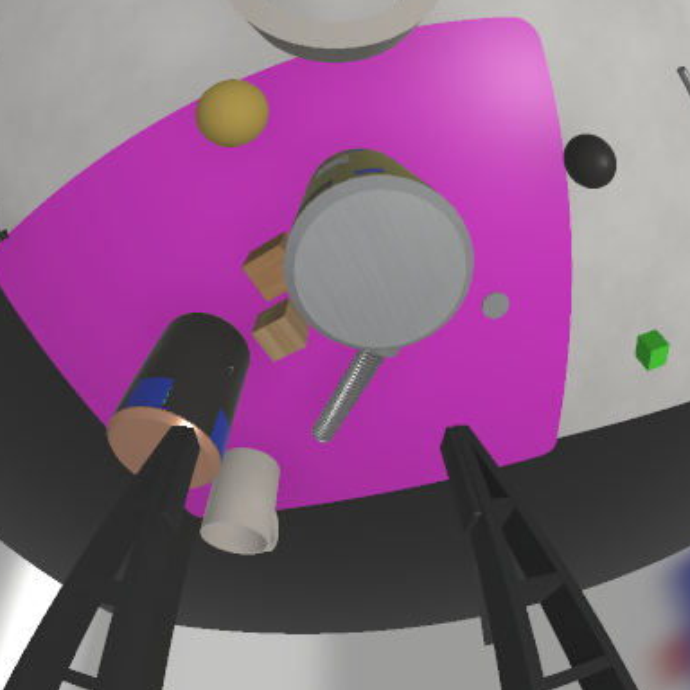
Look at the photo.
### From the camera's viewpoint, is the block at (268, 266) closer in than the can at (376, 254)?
No

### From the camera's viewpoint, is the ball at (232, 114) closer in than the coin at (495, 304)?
Yes

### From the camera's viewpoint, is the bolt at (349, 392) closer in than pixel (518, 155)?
No

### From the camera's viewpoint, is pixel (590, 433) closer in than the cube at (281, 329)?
No

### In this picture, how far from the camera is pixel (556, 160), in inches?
8.1 inches

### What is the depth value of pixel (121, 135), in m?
0.190 metres

